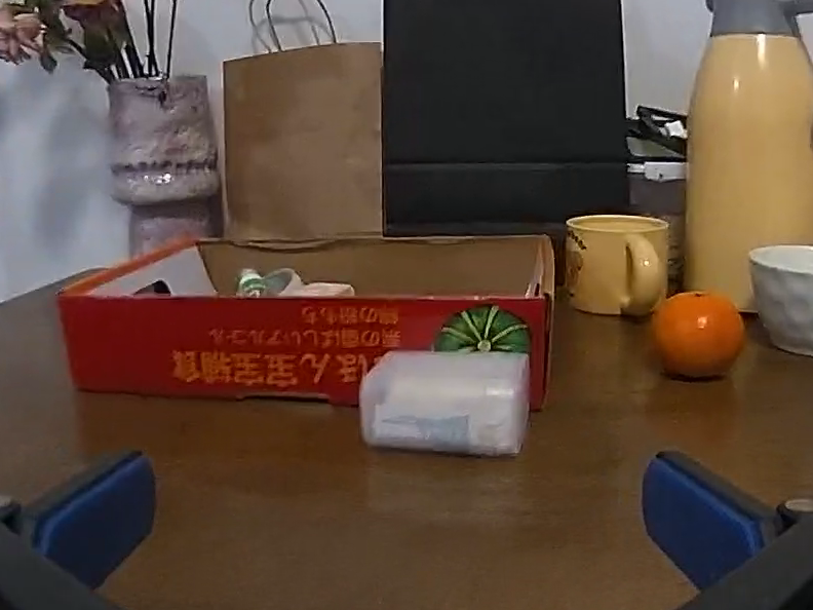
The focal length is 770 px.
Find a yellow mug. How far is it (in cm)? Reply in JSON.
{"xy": [616, 262], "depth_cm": 64.6}
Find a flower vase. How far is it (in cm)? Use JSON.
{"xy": [164, 163], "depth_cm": 84.7}
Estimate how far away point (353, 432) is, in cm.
43.3
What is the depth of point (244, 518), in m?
0.336
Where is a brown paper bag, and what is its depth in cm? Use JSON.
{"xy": [303, 143], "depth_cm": 86.5}
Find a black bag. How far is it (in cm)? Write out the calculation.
Position in the image: (503, 102)
Endpoints: (381, 77), (624, 74)
Size in pixels = √((624 − 381)² + (77 − 74)²) = 243 px
Actual size ≈ 25.4 cm
Distance = focal length × actual size / size in pixels = 770 × 25.4 / 243 = 80.5 cm
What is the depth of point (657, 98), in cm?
84.6
